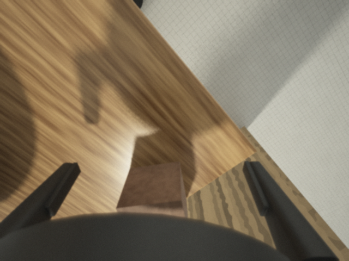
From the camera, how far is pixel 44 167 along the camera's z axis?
0.416 ft

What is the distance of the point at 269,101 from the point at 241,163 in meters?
0.30

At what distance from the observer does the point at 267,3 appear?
24.56 inches

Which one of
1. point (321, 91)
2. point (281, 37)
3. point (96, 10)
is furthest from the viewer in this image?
point (321, 91)

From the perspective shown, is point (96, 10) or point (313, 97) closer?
point (96, 10)

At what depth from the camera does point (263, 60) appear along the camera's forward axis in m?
0.70

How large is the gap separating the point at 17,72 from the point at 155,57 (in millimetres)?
74

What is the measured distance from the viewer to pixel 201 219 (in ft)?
2.00

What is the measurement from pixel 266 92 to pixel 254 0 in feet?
1.07

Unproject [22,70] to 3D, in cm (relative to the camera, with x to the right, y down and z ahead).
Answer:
(-8.1, -3.2, 10.1)

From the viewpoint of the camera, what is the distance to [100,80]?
0.338 ft

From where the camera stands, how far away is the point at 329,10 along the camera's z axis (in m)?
0.63

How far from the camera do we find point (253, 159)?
25.09 inches

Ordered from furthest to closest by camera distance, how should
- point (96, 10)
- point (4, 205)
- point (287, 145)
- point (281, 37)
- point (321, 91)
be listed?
1. point (287, 145)
2. point (321, 91)
3. point (281, 37)
4. point (4, 205)
5. point (96, 10)

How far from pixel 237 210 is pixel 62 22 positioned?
0.58 metres

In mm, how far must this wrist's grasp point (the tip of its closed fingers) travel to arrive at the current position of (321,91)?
896

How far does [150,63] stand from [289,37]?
2.510ft

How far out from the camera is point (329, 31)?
66.0cm

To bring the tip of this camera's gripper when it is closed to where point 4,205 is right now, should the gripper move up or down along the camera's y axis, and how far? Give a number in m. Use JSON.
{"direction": "down", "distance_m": 0.038}

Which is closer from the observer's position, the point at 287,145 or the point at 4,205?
the point at 4,205

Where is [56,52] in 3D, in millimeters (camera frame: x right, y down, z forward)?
(-60, -40, 97)

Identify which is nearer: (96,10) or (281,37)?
(96,10)

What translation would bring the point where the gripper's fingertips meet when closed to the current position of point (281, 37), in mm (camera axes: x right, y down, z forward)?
(386, -347, 571)

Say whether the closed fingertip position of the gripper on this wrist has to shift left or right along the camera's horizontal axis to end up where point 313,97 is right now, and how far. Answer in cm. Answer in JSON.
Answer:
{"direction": "right", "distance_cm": 56.5}

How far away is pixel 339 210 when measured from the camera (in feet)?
3.37

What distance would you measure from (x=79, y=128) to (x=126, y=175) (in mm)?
43

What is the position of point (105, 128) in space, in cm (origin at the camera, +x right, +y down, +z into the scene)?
(-4.2, -0.1, 11.5)
